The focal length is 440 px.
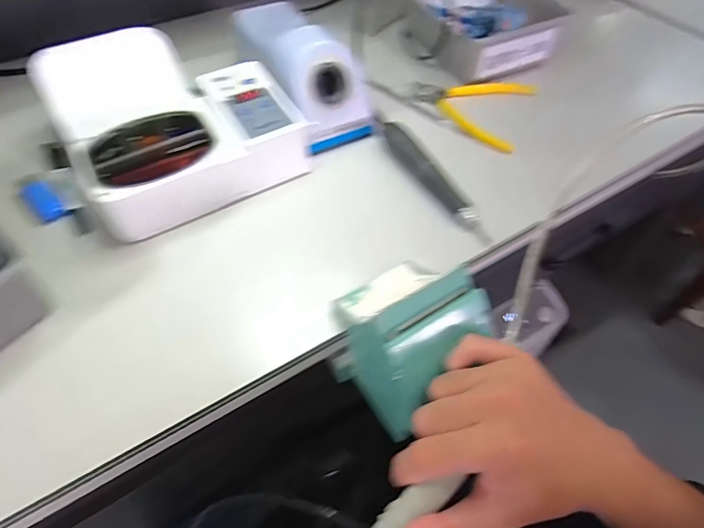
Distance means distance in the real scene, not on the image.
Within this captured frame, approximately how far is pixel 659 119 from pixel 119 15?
704 millimetres

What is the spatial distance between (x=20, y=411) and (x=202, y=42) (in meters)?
0.55

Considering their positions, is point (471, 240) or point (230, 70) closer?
point (471, 240)

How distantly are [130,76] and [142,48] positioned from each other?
3.2cm

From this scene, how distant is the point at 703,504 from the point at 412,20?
62.3 cm

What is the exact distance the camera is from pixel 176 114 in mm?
420

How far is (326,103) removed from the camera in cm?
44.3

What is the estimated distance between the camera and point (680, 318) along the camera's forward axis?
140.0cm

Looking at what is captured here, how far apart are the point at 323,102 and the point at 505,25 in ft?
0.81

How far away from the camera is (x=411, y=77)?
0.56m

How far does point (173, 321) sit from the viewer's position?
41.7 centimetres

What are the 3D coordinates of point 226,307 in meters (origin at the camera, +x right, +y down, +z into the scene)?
(-0.124, 0.043, 0.436)

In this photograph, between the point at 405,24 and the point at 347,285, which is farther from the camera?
the point at 405,24

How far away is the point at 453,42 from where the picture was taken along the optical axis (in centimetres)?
53.7

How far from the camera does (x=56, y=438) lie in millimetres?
349

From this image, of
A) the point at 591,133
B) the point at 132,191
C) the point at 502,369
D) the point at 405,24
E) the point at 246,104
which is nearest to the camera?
the point at 502,369

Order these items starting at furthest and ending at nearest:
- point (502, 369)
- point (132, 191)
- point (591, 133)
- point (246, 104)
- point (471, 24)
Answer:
1. point (591, 133)
2. point (471, 24)
3. point (246, 104)
4. point (132, 191)
5. point (502, 369)

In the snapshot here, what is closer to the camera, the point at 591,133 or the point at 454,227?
the point at 454,227

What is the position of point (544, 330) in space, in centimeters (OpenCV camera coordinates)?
(45.3, 15.5, 100.8)

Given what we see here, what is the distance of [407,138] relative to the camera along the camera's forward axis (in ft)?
1.45

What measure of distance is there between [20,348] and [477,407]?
0.34 m

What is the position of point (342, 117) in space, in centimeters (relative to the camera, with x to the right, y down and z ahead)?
(-0.9, -15.1, 45.0)

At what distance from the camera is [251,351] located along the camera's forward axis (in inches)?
17.16
